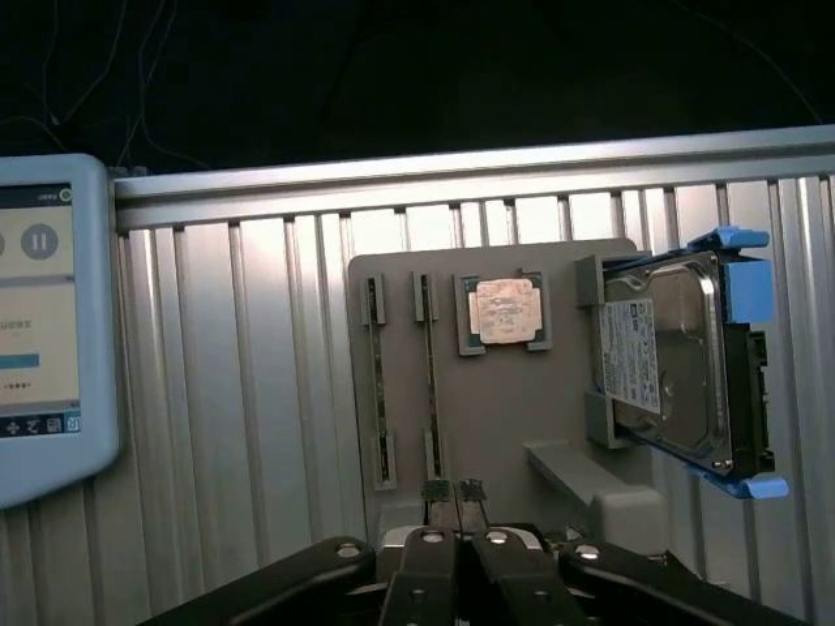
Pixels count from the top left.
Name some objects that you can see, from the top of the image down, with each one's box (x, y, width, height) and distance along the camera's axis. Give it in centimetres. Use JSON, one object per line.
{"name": "light blue tablet device", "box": [0, 155, 119, 354], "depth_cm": 32.9}
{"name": "gray plastic holder tray", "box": [347, 239, 304, 300], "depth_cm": 36.4}
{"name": "hard disk drive", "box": [599, 250, 175, 230], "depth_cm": 24.8}
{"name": "computer processor chip", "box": [468, 278, 75, 66], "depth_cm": 35.1}

